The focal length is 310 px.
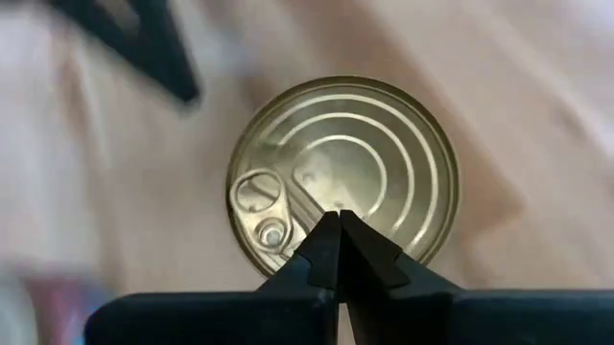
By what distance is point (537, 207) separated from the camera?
120 mm

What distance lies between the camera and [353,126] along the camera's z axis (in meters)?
0.122

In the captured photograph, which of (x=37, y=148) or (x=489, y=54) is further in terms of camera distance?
(x=37, y=148)

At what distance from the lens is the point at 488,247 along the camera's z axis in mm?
119

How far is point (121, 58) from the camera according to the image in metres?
0.090

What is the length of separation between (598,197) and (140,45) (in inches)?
6.63

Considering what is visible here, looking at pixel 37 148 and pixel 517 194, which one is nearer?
pixel 517 194

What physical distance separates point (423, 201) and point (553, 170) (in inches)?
2.22

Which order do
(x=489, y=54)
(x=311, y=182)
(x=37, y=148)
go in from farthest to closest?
(x=37, y=148) → (x=489, y=54) → (x=311, y=182)

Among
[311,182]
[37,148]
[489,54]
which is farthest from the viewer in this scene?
[37,148]

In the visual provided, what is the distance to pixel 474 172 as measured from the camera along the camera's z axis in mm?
127

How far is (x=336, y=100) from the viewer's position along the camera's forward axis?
12.4cm

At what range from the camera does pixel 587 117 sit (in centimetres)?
12.7

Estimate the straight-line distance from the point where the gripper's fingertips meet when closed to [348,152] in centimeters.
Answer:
2.9

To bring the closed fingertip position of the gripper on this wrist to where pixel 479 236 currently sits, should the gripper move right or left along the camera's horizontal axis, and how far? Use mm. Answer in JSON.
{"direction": "right", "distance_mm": 54}

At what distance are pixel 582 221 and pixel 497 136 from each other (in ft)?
0.145

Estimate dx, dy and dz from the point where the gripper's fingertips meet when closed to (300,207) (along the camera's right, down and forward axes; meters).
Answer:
(-0.015, -0.006, 0.010)

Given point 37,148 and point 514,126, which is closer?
point 514,126

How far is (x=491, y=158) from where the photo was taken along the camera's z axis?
0.128 meters

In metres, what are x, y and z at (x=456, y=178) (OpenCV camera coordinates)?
(0.056, 0.002, 0.120)

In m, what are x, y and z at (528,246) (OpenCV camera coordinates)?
(0.082, 0.028, 0.117)

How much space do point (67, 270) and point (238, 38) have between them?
5.50 inches

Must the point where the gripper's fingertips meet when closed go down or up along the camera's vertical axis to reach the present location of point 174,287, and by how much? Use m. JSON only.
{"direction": "down", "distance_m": 0.030}

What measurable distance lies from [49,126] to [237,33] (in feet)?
0.374

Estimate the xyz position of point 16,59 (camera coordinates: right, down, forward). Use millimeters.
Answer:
(-177, -68, 184)

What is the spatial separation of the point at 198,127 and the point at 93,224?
0.067 meters

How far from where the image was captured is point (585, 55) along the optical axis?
0.133m
